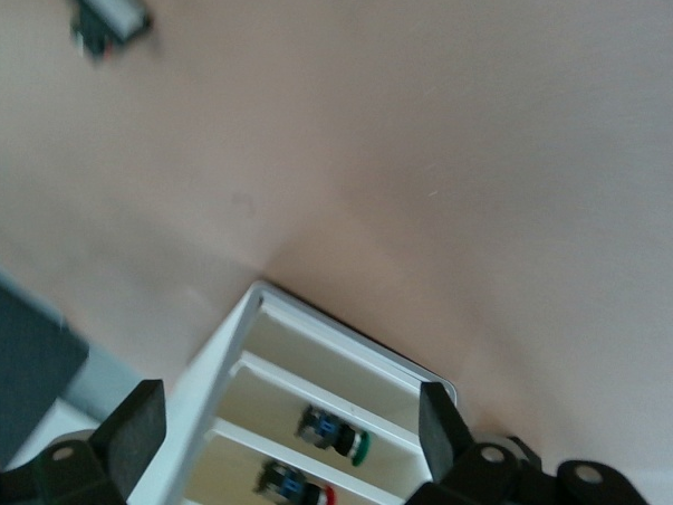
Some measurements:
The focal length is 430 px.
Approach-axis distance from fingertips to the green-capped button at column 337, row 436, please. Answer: 29.6cm
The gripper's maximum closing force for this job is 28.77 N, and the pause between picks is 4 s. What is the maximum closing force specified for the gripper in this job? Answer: 28.77 N
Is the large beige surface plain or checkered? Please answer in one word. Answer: Plain
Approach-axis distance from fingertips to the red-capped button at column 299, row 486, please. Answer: 24.6cm
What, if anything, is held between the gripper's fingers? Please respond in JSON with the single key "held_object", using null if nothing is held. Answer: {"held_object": null}
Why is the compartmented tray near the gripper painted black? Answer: The compartmented tray is not black; it is white.
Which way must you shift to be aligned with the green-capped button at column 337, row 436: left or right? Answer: Right
